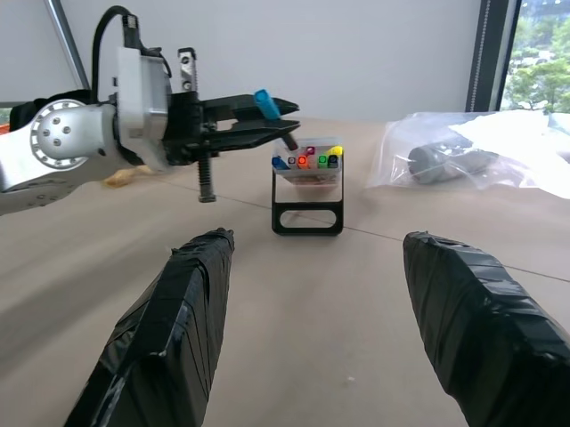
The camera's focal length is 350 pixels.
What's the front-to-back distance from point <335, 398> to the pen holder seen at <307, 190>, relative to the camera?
20.8 cm
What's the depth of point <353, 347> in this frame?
25.0 cm
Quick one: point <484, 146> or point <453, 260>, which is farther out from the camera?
point <484, 146>
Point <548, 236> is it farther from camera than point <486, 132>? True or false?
false
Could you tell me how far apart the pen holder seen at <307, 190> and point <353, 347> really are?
21.1 cm
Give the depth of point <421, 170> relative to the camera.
44.1 cm
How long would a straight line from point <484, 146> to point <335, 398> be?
33.8 cm
